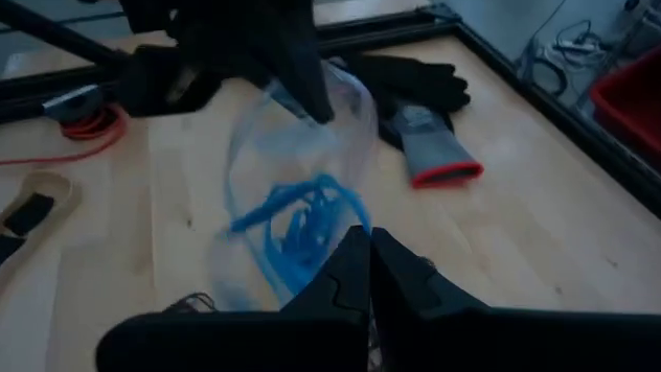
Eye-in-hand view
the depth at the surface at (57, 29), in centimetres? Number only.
39.9
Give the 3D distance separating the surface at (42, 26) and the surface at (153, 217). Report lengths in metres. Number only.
0.263
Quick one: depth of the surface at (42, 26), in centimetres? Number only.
39.1
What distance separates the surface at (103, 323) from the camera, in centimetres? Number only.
29.3
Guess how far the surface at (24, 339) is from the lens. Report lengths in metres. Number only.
0.285
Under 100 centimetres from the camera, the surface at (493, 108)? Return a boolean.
true
